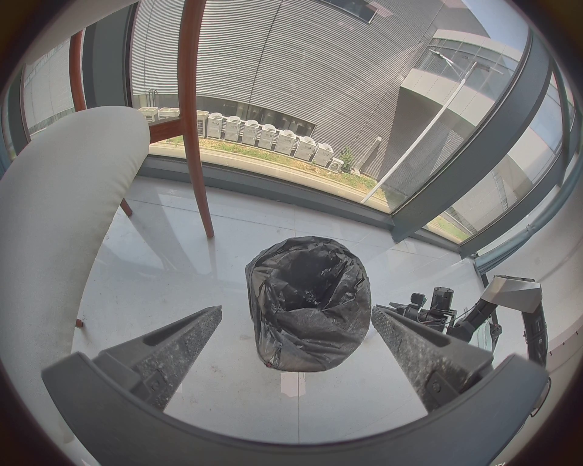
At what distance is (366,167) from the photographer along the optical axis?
0.635 m

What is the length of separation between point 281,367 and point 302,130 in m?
0.657

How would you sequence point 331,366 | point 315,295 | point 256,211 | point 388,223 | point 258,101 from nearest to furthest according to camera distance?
point 331,366 < point 315,295 < point 258,101 < point 256,211 < point 388,223

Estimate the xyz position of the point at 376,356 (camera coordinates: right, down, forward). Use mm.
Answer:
(326, 471, 458)

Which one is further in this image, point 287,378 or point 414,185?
point 414,185

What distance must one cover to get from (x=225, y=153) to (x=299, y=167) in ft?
1.037

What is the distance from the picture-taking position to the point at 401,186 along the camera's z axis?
2.330 ft

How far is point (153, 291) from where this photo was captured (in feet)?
1.139

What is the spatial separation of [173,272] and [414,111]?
993 millimetres

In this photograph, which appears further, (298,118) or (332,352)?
(298,118)

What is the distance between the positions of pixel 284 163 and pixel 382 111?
0.434 meters

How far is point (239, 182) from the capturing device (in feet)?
1.977

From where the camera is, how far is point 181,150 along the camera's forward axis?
0.534 m

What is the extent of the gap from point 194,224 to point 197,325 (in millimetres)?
524

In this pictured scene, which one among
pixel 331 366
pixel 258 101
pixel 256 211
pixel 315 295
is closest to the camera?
pixel 331 366

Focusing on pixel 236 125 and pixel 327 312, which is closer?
pixel 327 312

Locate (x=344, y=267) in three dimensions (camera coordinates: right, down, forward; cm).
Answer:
(11.5, 7.3, 32.6)

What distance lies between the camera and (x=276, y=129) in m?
0.506

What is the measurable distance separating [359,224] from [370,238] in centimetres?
9.6

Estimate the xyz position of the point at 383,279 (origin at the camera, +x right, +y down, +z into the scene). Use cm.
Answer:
(43.6, 22.0, 66.8)

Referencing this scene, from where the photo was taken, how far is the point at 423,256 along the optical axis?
3.042ft

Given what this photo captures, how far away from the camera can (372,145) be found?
0.545 metres

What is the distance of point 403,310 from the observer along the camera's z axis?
362 mm
